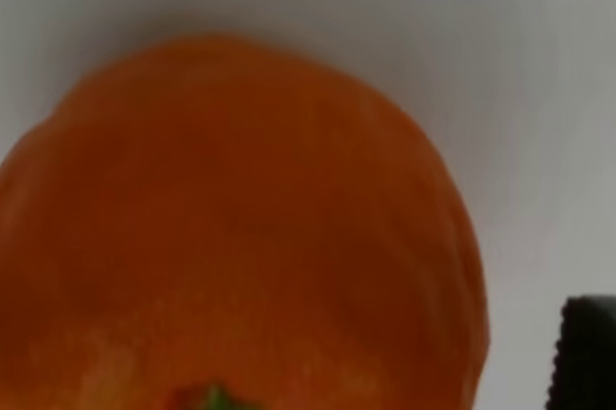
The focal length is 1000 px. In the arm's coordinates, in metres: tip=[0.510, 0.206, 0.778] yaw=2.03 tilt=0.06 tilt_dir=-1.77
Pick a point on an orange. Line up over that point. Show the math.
Orange: at (221, 251)
Where the gripper would land: (221, 338)
Error right in the image ≈ 0.000 m
Error up in the image ≈ 0.009 m
Image right, in the arm's axes = (cos(yaw), sin(yaw)) = (cos(2.03), sin(2.03)) = (-0.443, 0.896)
Image up, in the arm's axes = (-sin(yaw), cos(yaw)) = (-0.896, -0.443)
Move = error right · image right + error up · image up = 0.000 · (-0.443, 0.896) + 0.009 · (-0.896, -0.443) = (-0.008, -0.004) m
New position = tip + move = (0.510, 0.206) + (-0.008, -0.004) = (0.502, 0.202) m
Distance to move = √((-0.008)² + (-0.004)²) = 0.009 m
Already lined up (within 0.02 m)? 0.009 < 0.02, so yes
